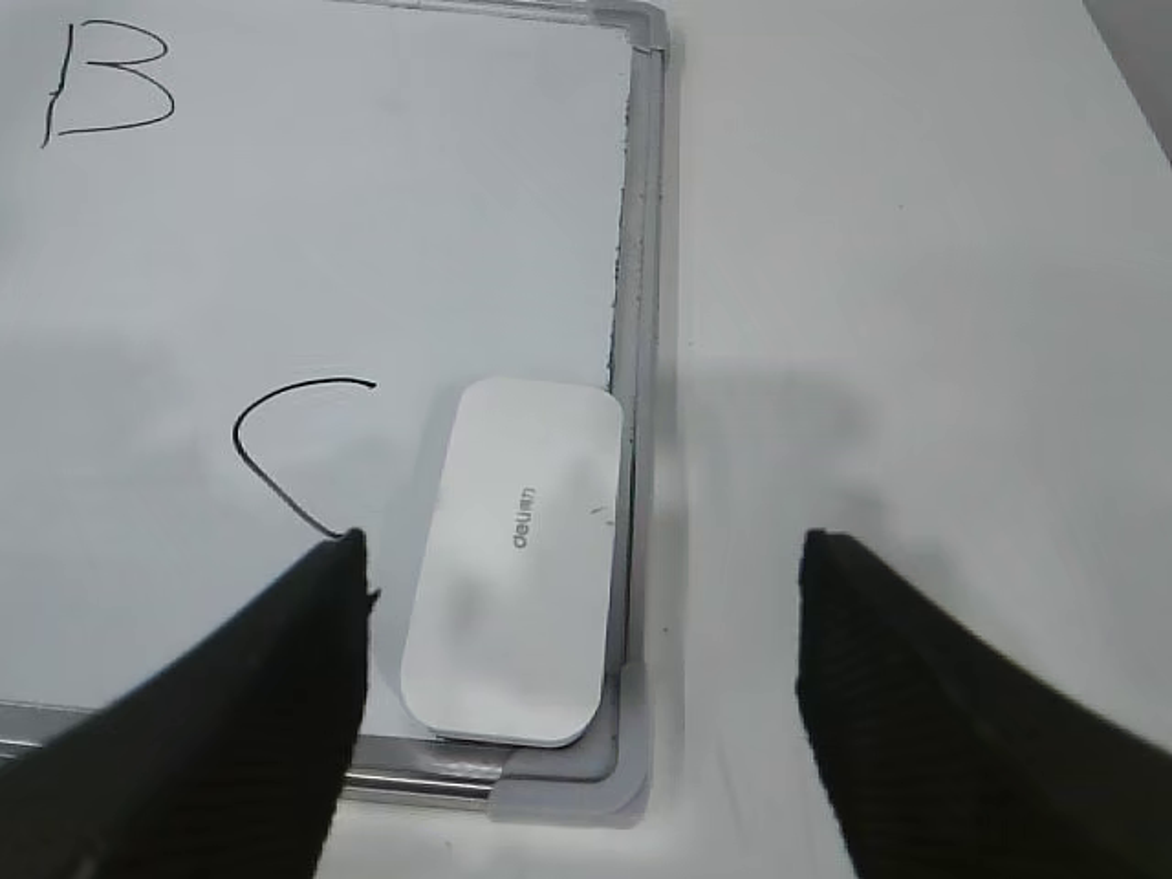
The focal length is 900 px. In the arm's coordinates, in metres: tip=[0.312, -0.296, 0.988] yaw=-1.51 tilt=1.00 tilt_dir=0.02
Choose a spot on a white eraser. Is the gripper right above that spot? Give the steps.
White eraser: at (515, 555)
Spot straight below the gripper: (533, 812)
Error right in the picture ≈ -0.009 m
Error up in the picture ≈ 0.072 m
Picture right, in the arm's axes = (cos(yaw), sin(yaw)) = (cos(-1.51), sin(-1.51)) = (0.061, -0.998)
Picture up, in the arm's axes = (-sin(yaw), cos(yaw)) = (0.998, 0.061)
Move = error right * picture right + error up * picture up = -0.009 * (0.061, -0.998) + 0.072 * (0.998, 0.061) = (0.071, 0.013) m
Goal = tip + move = (0.312, -0.296) + (0.071, 0.013) = (0.383, -0.283) m
Length of the move = sqrt(0.071^2 + 0.013^2) = 0.072 m
Lined up (within 0.02 m)? 0.072 >= 0.02, so no
